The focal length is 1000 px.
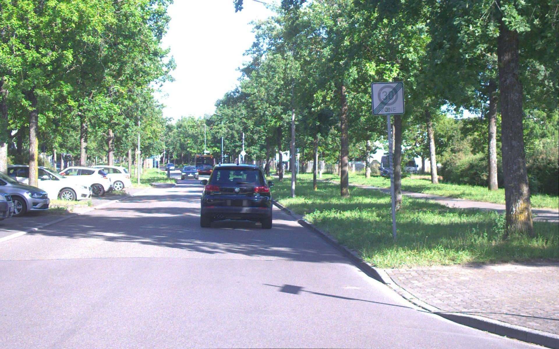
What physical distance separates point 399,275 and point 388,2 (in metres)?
5.40

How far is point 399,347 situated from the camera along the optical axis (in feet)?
29.3

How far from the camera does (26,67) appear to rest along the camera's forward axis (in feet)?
94.9

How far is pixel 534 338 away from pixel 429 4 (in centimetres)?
903

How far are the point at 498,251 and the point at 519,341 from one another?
19.4 feet

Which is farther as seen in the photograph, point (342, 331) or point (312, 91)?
point (312, 91)

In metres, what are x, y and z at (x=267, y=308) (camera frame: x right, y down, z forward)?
(-0.11, 1.54, 11.26)

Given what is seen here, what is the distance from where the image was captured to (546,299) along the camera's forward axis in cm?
1187

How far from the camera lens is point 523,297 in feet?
39.6

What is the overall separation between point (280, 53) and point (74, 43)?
9742 mm

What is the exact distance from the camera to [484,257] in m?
15.2

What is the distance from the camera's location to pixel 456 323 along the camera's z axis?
421 inches

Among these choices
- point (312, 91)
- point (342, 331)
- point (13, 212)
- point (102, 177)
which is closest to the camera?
point (342, 331)

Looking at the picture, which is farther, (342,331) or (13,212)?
(13,212)

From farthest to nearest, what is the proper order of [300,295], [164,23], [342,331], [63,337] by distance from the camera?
[164,23] > [300,295] > [342,331] > [63,337]

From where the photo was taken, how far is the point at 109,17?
30.6 m

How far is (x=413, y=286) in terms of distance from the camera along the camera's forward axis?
1357 cm

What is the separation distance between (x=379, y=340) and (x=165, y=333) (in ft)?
6.60

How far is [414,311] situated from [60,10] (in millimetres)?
25040

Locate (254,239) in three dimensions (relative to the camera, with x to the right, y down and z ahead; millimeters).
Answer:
(-517, 1485, 21801)

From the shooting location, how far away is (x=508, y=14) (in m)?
15.5

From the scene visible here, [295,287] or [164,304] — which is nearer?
[164,304]

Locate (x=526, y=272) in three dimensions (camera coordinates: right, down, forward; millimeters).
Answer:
(3556, 1447, 14262)
